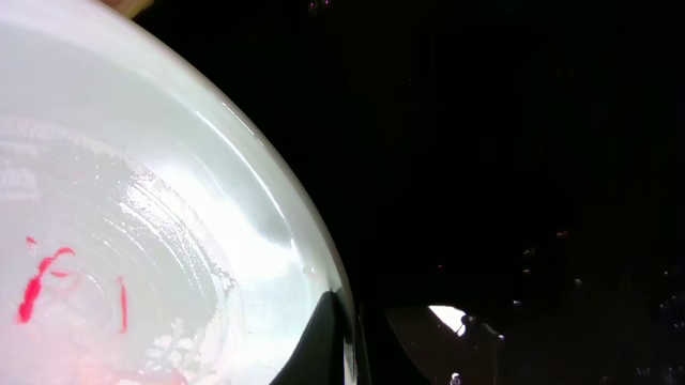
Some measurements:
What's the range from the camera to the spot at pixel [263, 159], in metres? 0.095 metres
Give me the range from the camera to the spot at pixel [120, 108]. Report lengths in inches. 3.9 inches
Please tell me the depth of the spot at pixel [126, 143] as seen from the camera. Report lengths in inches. 4.0 inches
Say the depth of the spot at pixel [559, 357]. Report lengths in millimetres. 88 millimetres
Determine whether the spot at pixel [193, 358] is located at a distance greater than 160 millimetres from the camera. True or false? false
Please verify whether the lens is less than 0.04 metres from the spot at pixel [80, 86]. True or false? false
